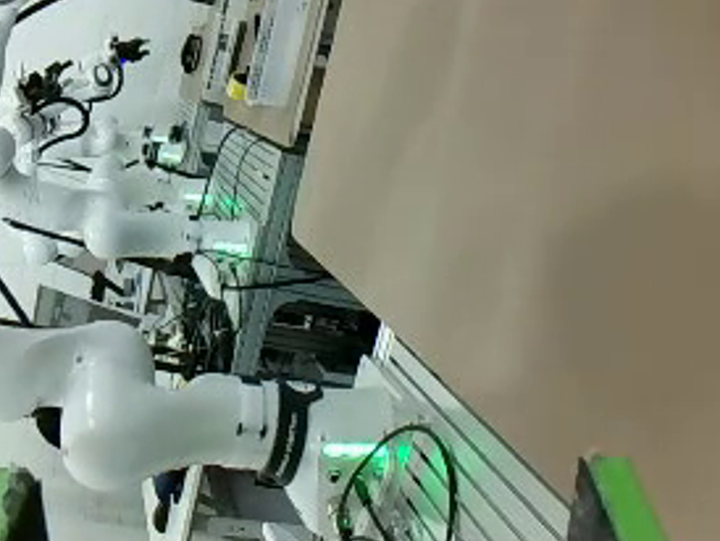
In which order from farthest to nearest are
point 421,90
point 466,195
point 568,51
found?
point 421,90
point 466,195
point 568,51

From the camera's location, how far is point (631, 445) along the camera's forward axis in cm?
48.1

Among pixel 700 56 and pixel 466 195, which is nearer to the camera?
pixel 700 56

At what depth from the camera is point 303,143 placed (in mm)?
2115

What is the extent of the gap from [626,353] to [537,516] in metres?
0.354

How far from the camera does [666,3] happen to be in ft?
1.707

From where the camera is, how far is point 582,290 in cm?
55.9

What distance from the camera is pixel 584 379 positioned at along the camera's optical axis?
53.7cm

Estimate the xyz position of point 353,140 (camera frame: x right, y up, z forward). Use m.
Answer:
(-0.007, 0.148, 1.081)

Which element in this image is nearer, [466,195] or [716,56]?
[716,56]

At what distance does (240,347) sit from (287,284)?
0.184m

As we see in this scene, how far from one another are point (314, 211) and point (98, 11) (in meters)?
3.606

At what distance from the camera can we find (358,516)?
3.659 ft

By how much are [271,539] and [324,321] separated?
1213 mm

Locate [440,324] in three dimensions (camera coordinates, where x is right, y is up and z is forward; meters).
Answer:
(0.063, -0.042, 0.747)

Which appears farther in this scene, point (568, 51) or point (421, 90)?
point (421, 90)

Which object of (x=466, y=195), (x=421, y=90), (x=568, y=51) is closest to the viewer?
(x=568, y=51)

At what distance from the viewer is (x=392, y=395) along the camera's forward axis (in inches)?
45.76

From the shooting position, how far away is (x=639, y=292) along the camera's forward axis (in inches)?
19.76

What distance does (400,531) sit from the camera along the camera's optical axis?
1.069 meters

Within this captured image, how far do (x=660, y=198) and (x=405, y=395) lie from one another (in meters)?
0.668

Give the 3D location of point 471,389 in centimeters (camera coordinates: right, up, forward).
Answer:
(8.0, -8.5, 67.4)

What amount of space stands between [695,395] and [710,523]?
65 millimetres
